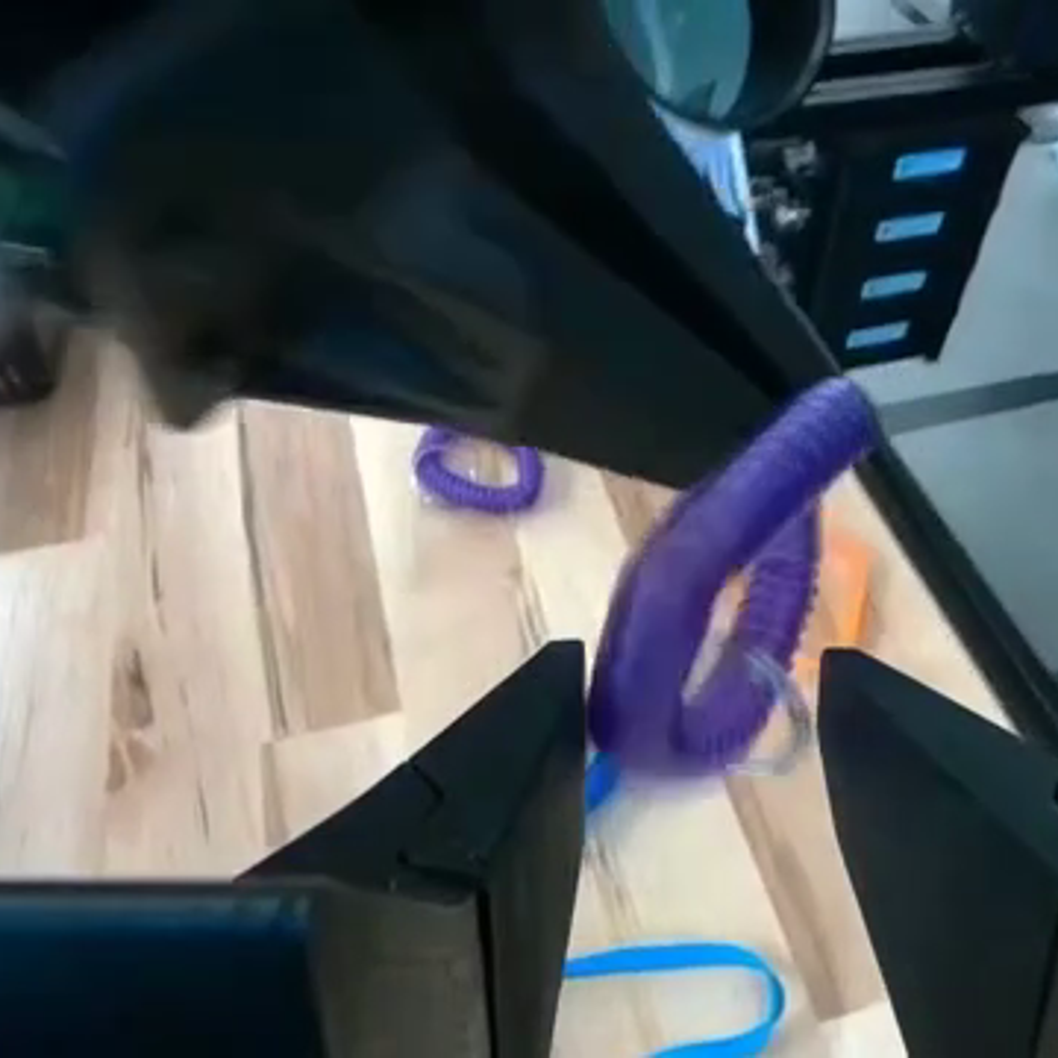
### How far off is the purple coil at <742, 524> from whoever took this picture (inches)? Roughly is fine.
approx. 4 inches

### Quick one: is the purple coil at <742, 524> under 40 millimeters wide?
yes

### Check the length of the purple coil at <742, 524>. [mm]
approx. 39 millimeters

